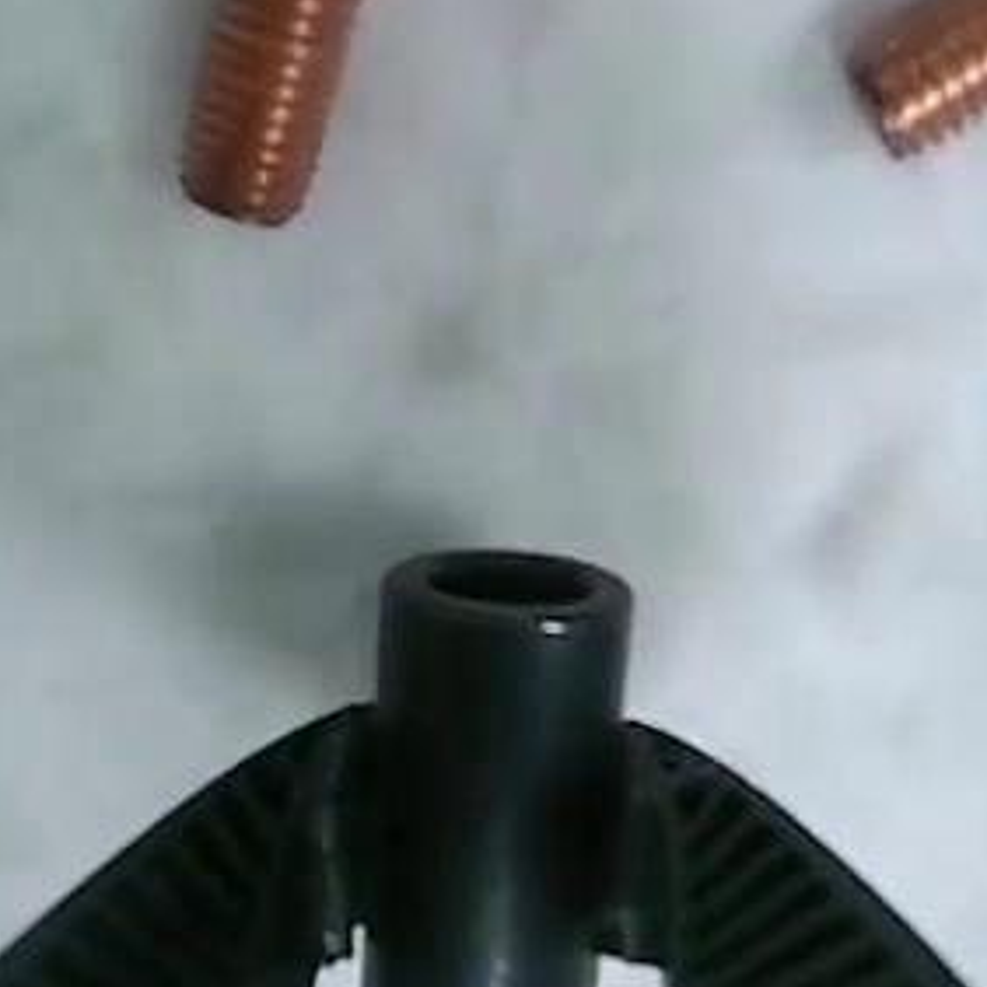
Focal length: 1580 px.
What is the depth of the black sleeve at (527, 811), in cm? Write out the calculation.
Actual span ≈ 2.0 cm
Endpoints: (369, 800), (620, 818)
Span in the image = √((620 − 369)² + (818 − 800)²) = 252 px
Depth = focal length × actual span / span in the image = 1580 × 2.0 / 252 = 12.5 cm
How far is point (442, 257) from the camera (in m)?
0.13
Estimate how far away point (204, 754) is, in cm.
14.6
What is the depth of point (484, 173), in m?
0.12
